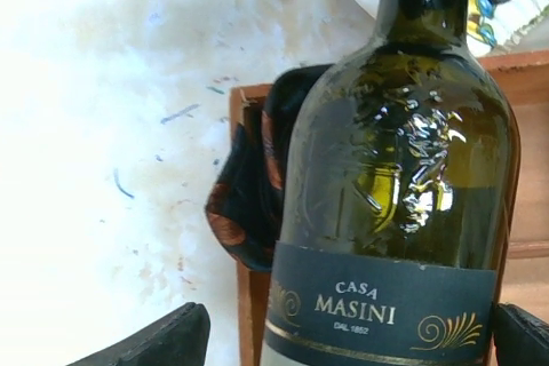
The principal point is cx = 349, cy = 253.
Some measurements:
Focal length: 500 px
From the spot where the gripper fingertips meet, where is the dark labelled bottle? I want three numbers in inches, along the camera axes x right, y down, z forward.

(0.5, -1.6, -1.0)

